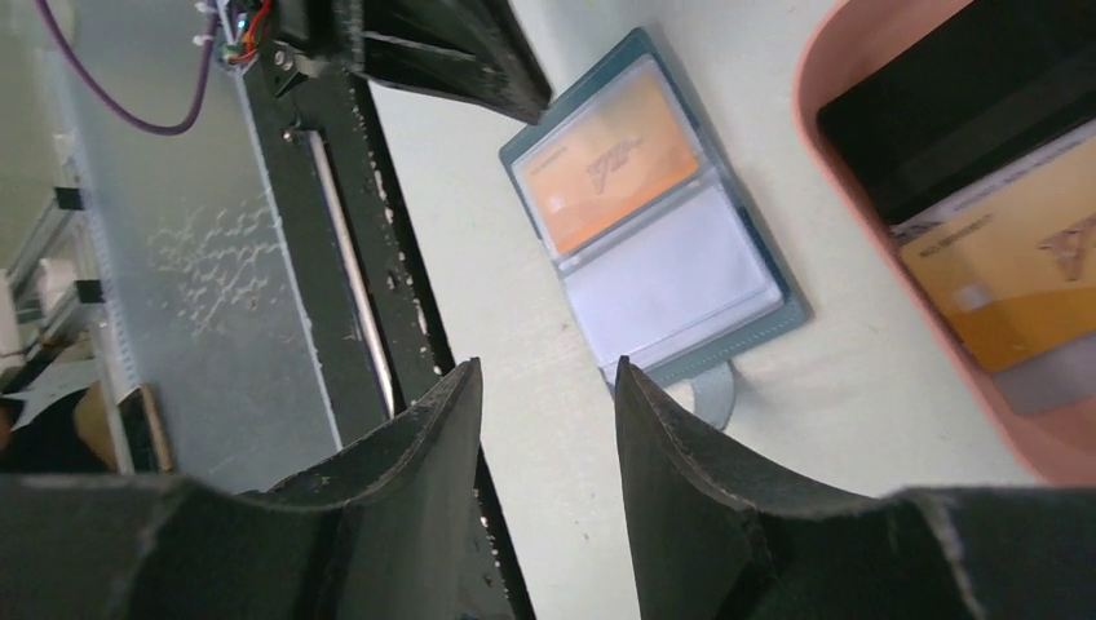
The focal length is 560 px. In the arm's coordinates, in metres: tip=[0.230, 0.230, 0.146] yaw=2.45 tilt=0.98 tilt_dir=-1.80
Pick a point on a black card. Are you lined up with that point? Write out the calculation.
Black card: pixel (958, 116)
Where the gripper would land if it went straight down: (700, 334)
Offset right in the image: about 0.093 m
Offset up in the image: about 0.084 m
Image right, in the arm's axes = (cos(yaw), sin(yaw)) = (cos(2.45), sin(2.45)) = (-0.770, 0.638)
Image up, in the arm's axes = (-sin(yaw), cos(yaw)) = (-0.638, -0.770)
Move = offset right * image right + offset up * image up = 0.093 * (-0.770, 0.638) + 0.084 * (-0.638, -0.770) = (-0.125, -0.005) m
Target = tip + move = (0.230, 0.230) + (-0.125, -0.005) = (0.105, 0.225) m
Distance to move = sqrt((-0.125)^2 + (-0.005)^2) = 0.125 m
Lined up (within 0.02 m)? 0.125 >= 0.02, so no
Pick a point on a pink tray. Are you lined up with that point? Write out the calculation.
Pink tray: pixel (1050, 443)
Where the gripper would land if it went straight down: (700, 334)
Offset right in the image: about 0.122 m
Offset up in the image: about -0.029 m
Image right, in the arm's axes = (cos(yaw), sin(yaw)) = (cos(2.45), sin(2.45)) = (-0.770, 0.638)
Image up, in the arm's axes = (-sin(yaw), cos(yaw)) = (-0.638, -0.770)
Move = offset right * image right + offset up * image up = 0.122 * (-0.770, 0.638) + (-0.029) * (-0.638, -0.770) = (-0.075, 0.100) m
Target = tip + move = (0.230, 0.230) + (-0.075, 0.100) = (0.155, 0.330) m
Distance to move = sqrt((-0.075)^2 + 0.100^2) = 0.125 m
Lined up (within 0.02 m)? 0.125 >= 0.02, so no
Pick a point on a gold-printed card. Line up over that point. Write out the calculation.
Gold-printed card: pixel (1021, 271)
Where the gripper would land if it went straight down: (700, 334)
Offset right in the image: about 0.113 m
Offset up in the image: about 0.028 m
Image right, in the arm's axes = (cos(yaw), sin(yaw)) = (cos(2.45), sin(2.45)) = (-0.770, 0.638)
Image up, in the arm's axes = (-sin(yaw), cos(yaw)) = (-0.638, -0.770)
Move = offset right * image right + offset up * image up = 0.113 * (-0.770, 0.638) + 0.028 * (-0.638, -0.770) = (-0.105, 0.051) m
Target = tip + move = (0.230, 0.230) + (-0.105, 0.051) = (0.125, 0.281) m
Distance to move = sqrt((-0.105)^2 + 0.051^2) = 0.117 m
Lined up before moving (within 0.02 m)? 0.117 >= 0.02, so no
